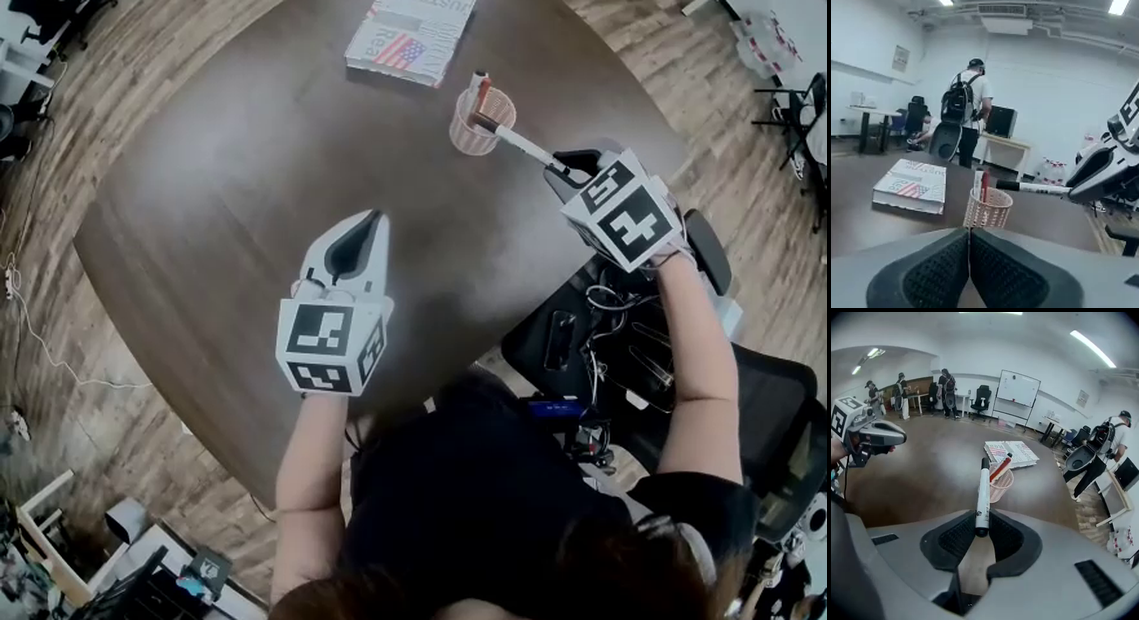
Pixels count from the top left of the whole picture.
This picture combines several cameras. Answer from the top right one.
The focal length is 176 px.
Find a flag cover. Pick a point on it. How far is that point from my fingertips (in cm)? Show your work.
Where the fingertips would meet: pixel (981, 222), depth ≈ 11.0 cm
Flag cover: pixel (911, 185), depth ≈ 44.1 cm
Forward = object depth − fingertip depth = 44.1 − 11.0 = 33.1 cm
Right of the fingertips ≈ -15.8 cm
Down from the fingertips ≈ 6.4 cm
Straight-line distance = √(forward² + right² + down²) = √(33.1² + (-15.8)² + 6.4²) = 37.2 cm
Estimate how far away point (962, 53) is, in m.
3.940
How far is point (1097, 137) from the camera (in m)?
2.958
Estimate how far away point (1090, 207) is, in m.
2.375
